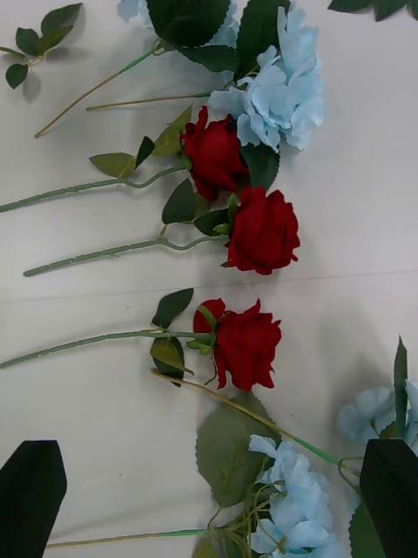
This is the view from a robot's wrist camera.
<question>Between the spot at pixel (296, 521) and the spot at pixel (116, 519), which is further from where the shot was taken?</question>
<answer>the spot at pixel (116, 519)</answer>
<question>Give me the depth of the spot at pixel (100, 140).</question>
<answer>16.9 inches</answer>
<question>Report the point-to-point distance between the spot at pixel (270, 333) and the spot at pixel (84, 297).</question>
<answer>8.4 inches</answer>
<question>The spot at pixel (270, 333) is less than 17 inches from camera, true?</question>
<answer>yes</answer>
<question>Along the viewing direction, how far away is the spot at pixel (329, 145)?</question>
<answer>15.9 inches</answer>
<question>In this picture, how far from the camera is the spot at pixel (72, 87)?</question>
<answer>17.7 inches</answer>
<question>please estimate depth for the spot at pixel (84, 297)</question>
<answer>15.3 inches</answer>
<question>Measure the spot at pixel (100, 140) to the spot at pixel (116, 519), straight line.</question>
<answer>16.8 inches</answer>
